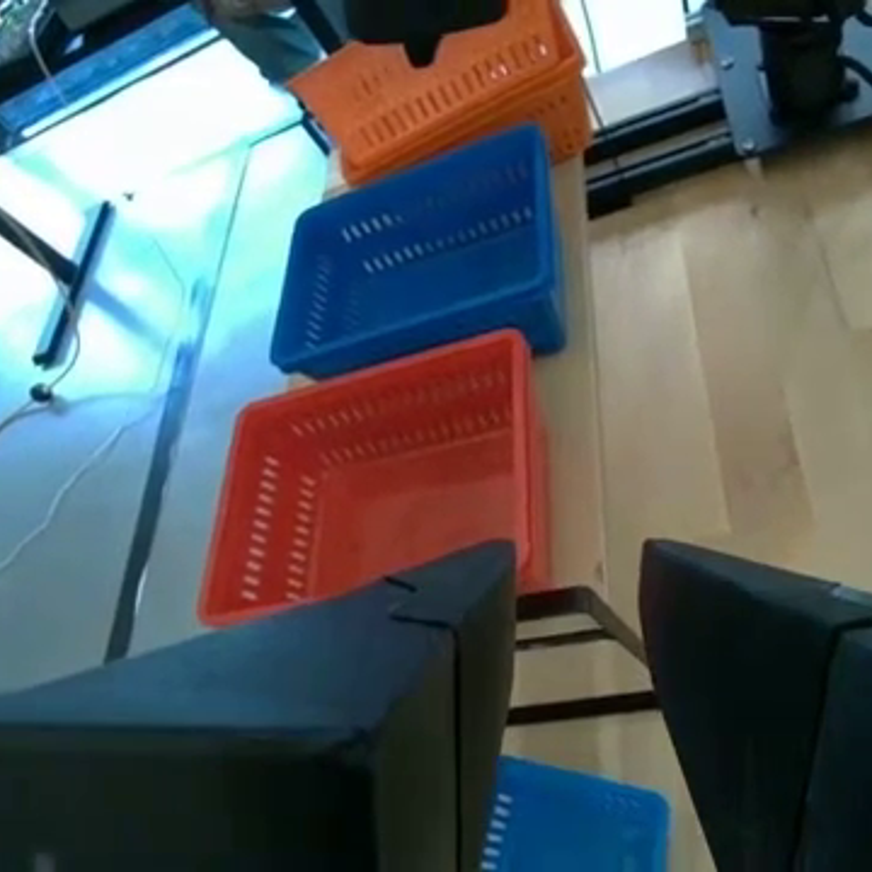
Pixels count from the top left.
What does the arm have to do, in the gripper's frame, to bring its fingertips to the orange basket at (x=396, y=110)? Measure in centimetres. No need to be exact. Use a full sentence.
Using the gripper's own axes, the move from the fingertips to the orange basket at (x=396, y=110) is 8 centimeters to the left, 8 centimeters up and 41 centimeters forward.
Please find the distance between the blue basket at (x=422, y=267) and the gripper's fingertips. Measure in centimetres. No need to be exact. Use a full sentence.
The distance from the fingertips to the blue basket at (x=422, y=267) is 39 centimeters.
